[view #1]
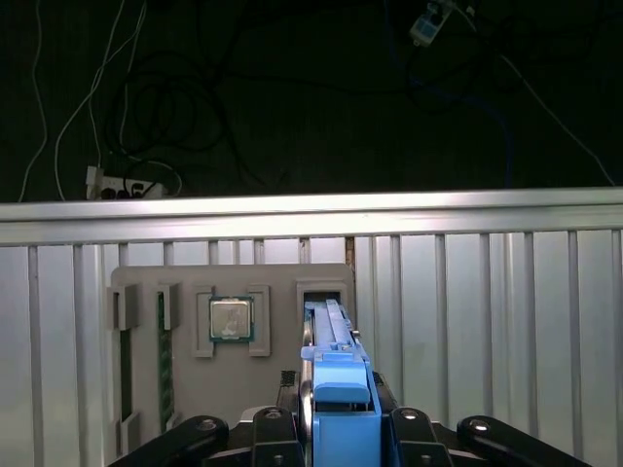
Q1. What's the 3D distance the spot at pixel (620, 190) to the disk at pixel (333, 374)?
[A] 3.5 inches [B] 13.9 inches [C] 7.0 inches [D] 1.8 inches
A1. B

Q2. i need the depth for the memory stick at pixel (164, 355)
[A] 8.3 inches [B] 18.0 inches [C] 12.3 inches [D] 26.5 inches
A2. C

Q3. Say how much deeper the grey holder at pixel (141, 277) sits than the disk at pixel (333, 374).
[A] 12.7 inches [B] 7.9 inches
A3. B

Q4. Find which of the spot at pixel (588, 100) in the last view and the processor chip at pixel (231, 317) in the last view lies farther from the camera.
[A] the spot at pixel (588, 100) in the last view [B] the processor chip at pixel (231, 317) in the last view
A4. A

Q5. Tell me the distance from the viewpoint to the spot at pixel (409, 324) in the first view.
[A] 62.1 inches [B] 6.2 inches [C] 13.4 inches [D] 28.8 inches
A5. C

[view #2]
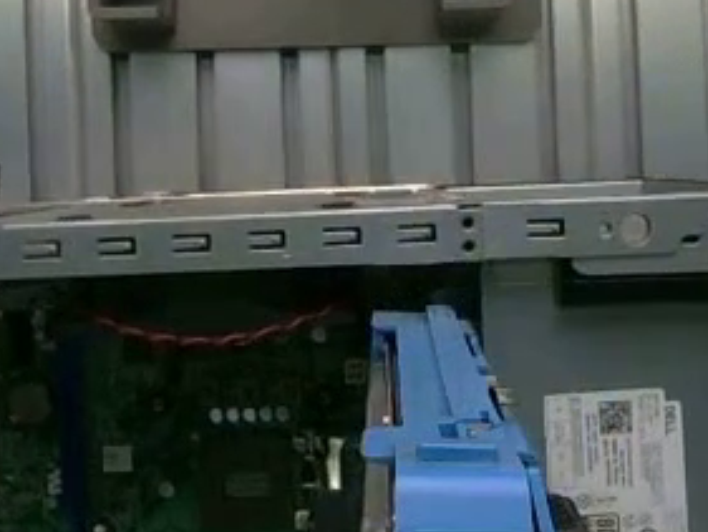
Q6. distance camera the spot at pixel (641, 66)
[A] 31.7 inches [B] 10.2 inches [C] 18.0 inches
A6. C

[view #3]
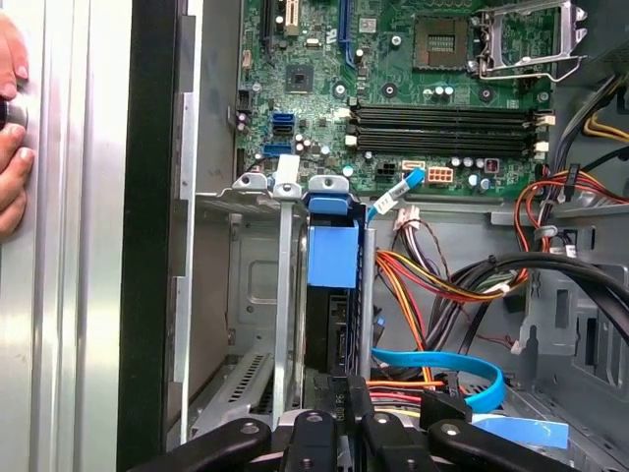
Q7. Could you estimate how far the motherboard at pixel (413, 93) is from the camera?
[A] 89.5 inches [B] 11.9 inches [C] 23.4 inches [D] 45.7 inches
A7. B

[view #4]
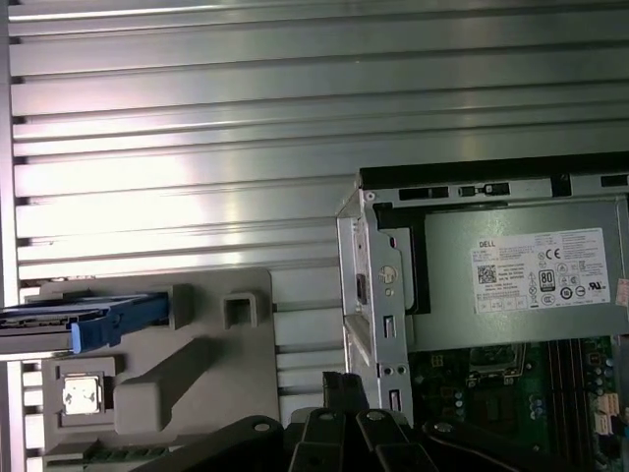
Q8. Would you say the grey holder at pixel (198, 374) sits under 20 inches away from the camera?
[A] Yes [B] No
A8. A

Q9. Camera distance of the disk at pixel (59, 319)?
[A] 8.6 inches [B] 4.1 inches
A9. A

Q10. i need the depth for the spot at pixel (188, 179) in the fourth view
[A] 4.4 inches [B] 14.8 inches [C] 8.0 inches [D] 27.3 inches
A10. B

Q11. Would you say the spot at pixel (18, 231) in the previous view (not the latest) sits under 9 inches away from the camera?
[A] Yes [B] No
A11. B

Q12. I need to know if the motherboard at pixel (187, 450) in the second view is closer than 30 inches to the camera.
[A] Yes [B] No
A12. A

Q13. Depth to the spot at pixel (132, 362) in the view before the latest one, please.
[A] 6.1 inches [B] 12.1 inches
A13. A

